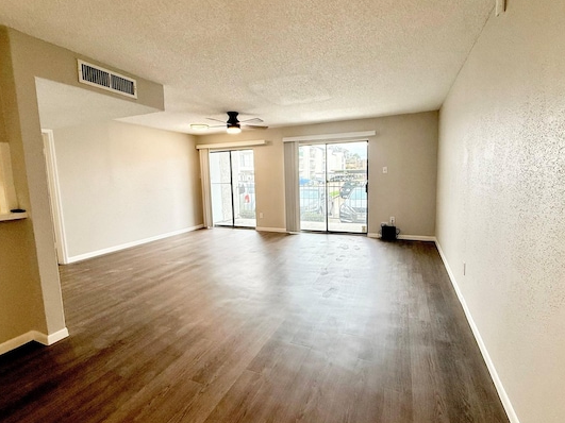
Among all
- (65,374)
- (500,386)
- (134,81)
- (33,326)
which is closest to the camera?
(500,386)

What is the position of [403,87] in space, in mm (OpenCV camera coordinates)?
(1565, -1595, 3379)

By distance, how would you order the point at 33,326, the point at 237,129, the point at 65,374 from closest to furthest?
1. the point at 65,374
2. the point at 33,326
3. the point at 237,129

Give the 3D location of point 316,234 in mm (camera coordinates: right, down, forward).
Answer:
(763, 494, 5941)

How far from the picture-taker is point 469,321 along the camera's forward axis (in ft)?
7.41

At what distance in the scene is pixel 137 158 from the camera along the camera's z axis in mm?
5509

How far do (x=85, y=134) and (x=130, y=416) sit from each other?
14.9 ft

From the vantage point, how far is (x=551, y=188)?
1.05 metres

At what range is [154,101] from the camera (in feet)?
10.4

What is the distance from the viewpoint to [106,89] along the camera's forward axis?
2652 mm

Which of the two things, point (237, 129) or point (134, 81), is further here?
point (237, 129)

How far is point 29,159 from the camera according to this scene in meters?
2.15

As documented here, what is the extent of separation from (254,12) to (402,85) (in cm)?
228

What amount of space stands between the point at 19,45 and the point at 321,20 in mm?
2219

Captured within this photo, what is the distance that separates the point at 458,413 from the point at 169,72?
11.7 feet

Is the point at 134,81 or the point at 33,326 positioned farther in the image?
the point at 134,81

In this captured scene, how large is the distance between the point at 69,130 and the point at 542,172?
5.61m

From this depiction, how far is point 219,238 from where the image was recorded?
19.4 ft

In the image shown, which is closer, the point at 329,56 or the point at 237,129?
the point at 329,56

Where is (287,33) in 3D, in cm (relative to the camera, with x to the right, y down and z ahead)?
(5, -137, 205)

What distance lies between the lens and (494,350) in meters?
1.68

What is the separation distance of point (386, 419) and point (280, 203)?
200 inches

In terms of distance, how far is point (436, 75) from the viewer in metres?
2.98
